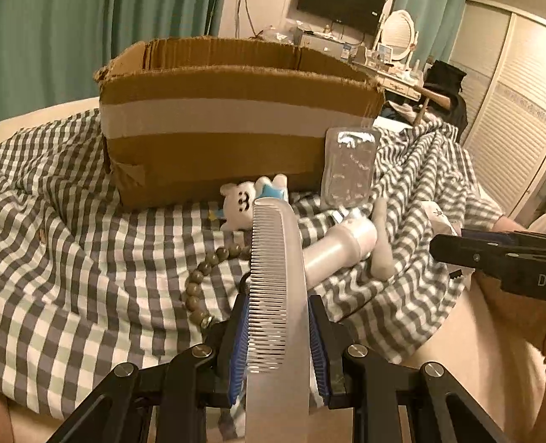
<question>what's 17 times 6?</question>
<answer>102</answer>
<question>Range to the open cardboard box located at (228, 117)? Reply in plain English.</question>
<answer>The open cardboard box located at (228, 117) sits about 0.198 m away.</answer>
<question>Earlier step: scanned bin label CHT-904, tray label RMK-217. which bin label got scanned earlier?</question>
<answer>CHT-904</answer>
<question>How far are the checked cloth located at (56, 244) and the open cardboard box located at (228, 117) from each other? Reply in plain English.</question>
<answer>Roughly 0.186 m.</answer>
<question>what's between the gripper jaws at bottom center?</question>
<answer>It's a translucent whitish comb.</answer>
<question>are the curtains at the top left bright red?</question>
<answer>No, those curtains are green.</answer>
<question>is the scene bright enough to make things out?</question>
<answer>Yes, well lit</answer>
